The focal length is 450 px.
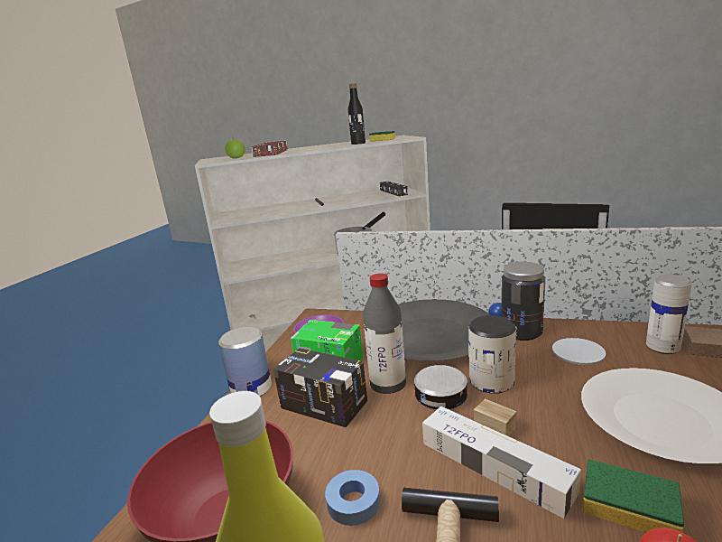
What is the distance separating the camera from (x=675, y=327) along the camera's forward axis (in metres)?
0.771

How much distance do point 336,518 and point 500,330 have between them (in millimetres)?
365

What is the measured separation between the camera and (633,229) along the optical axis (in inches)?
44.24

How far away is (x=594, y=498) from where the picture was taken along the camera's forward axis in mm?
502

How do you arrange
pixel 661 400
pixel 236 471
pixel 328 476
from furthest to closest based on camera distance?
pixel 661 400 > pixel 328 476 > pixel 236 471

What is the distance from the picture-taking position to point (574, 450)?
0.607 m

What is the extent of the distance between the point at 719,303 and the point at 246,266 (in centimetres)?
163.3

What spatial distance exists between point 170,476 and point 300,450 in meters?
0.177

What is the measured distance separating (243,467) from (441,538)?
12.27 inches

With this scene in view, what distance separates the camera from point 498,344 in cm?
70.1

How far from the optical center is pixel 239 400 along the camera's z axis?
0.274m

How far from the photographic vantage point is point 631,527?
49.4 centimetres

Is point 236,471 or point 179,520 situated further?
point 179,520

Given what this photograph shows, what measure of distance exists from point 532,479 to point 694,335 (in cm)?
49.3

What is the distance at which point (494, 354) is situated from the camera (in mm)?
708

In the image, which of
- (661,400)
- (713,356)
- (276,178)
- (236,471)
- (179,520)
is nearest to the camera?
(236,471)

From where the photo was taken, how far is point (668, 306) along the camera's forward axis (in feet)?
2.505

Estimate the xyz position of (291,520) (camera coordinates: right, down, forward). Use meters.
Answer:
(-0.045, 0.160, 0.288)

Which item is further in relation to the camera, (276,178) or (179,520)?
(276,178)

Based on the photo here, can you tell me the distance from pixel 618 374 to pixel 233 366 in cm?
63.2

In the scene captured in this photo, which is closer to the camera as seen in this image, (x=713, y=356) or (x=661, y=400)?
(x=661, y=400)

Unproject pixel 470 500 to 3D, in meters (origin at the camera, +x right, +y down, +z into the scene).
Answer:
(0.126, 0.264, 0.516)

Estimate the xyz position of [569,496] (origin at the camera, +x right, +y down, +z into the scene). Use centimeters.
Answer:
(23.8, 25.7, 51.2)
